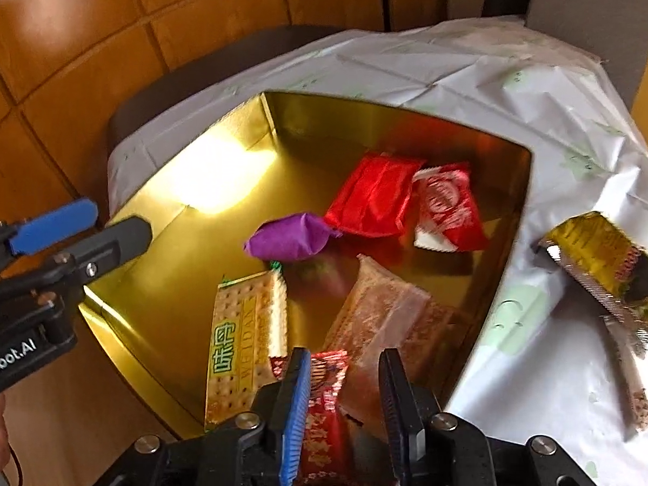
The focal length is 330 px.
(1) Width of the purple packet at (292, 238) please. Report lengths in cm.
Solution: 2.6 cm.
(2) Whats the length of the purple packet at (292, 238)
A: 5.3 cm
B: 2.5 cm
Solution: A
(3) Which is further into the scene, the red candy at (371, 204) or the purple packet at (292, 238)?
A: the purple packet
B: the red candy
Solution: B
